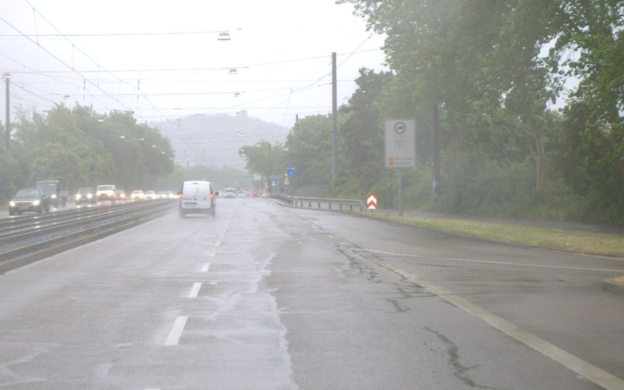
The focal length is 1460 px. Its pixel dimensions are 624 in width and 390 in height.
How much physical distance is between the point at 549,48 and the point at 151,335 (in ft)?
131

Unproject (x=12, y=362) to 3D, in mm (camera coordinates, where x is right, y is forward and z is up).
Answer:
(-2476, 12061, -1380)

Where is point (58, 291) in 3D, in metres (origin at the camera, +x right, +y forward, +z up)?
(-3.46, 19.95, -1.31)

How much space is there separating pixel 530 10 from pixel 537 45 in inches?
463

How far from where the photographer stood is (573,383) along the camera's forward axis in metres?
11.3

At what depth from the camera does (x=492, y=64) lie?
54.6 meters

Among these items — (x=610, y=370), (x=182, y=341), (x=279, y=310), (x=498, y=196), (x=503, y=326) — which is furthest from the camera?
(x=498, y=196)

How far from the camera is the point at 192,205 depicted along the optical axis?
69.9 metres

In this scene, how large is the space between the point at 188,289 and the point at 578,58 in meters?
35.4

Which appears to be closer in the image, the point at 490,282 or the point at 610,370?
the point at 610,370

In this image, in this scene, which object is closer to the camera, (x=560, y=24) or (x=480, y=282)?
(x=480, y=282)

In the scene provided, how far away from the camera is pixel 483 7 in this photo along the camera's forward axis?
53.9 meters

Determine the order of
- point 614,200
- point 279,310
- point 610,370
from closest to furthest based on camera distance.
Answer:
point 610,370 → point 279,310 → point 614,200

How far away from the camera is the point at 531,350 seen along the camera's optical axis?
1349 centimetres

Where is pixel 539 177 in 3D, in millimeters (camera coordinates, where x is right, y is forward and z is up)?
(10538, 68046, 820)

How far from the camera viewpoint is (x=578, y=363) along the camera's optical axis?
12593 mm

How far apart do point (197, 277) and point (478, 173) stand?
179ft

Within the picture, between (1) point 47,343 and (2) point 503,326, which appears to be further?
(2) point 503,326

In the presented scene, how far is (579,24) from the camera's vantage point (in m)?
51.9

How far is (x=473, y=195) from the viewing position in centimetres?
7734

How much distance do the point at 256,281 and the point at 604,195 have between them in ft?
127

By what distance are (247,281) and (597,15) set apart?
104ft

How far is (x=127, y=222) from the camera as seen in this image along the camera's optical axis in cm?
4779
